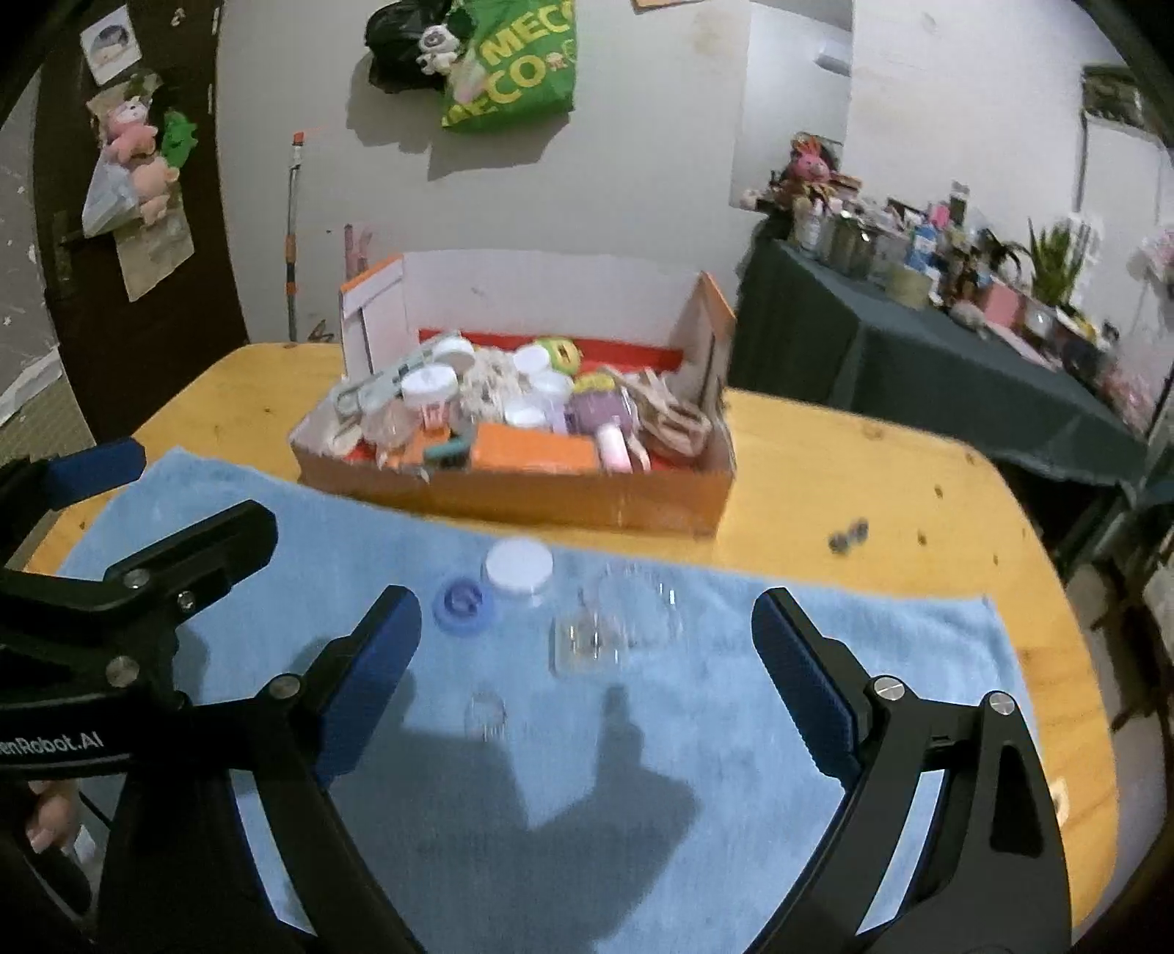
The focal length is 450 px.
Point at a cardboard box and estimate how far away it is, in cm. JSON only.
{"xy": [478, 293], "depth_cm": 38.5}
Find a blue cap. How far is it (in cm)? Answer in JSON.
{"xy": [462, 607], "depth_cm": 21.2}
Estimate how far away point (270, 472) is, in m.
0.295
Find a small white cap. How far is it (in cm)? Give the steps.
Pixel: (519, 564)
Opposite edges: (484, 566), (552, 566)
Apparent span = 552 − 484 = 68 px
Actual span ≈ 3.6 cm
Depth = focal length × actual span / apparent span = 450 × 3.6 / 68 = 23.8 cm
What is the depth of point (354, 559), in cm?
23.7
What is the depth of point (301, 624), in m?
0.199
